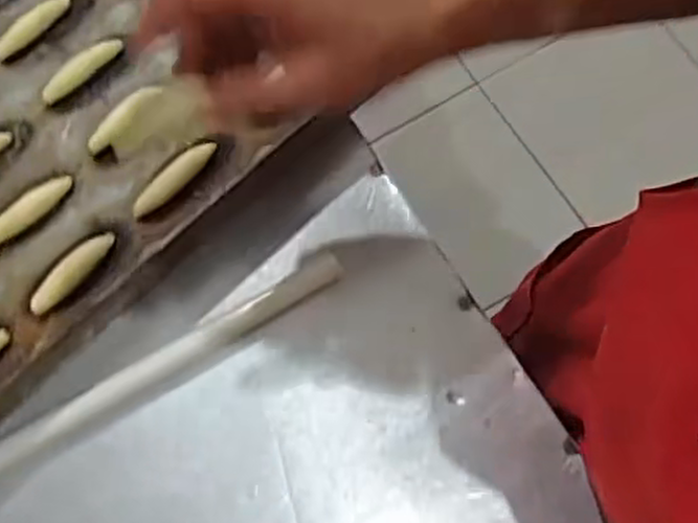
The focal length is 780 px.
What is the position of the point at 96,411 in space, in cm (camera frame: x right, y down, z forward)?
(-17.5, 10.4, 53.8)

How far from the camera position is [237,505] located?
53.7cm

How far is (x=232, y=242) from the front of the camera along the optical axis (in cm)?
62.9

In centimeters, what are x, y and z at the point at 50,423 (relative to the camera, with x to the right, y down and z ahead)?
(-20.7, 11.2, 53.5)

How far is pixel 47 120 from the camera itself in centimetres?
61.4

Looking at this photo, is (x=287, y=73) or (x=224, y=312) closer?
(x=287, y=73)

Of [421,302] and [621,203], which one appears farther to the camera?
[621,203]

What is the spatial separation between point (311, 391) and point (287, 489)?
0.069 metres

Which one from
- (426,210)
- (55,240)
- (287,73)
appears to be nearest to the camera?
(287,73)

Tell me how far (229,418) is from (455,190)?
943mm

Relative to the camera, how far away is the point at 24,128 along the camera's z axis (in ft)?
2.007

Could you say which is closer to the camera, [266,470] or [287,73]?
[287,73]

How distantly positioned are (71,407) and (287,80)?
0.280 metres

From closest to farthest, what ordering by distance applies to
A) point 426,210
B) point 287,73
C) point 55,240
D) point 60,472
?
1. point 287,73
2. point 60,472
3. point 55,240
4. point 426,210

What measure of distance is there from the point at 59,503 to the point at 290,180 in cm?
29.4

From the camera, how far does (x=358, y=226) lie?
59.4 cm

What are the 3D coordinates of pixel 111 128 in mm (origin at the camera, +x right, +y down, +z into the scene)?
(-184, -103, 599)

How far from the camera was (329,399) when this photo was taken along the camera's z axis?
0.555 meters

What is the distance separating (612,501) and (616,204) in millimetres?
1087

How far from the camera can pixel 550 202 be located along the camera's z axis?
144.8cm

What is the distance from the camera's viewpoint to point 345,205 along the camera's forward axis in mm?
597

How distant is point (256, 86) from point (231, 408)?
0.238 meters

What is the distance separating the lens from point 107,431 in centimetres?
53.8
